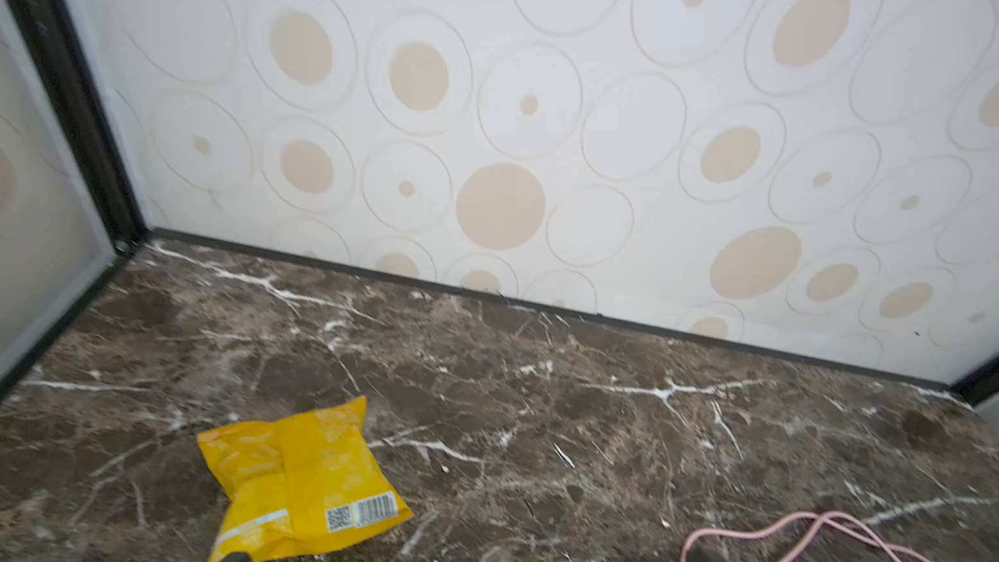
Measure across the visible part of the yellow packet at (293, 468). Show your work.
True span ≈ 10.4 cm
Edge pixels: (283, 419), (312, 554)
Apparent span = sqrt((312 - 283)^2 + (554 - 419)^2) = 138 px
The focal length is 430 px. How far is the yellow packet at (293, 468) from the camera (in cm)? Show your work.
Distance from the camera = focal length * true span / apparent span = 430 * 10.4 / 138 = 32.4 cm
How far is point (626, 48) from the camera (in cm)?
40.1
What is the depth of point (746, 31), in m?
0.39
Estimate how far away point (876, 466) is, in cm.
49.8
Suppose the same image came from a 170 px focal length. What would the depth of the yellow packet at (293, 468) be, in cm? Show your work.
Distance from the camera = focal length * true span / apparent span = 170 * 10.4 / 138 = 12.8 cm
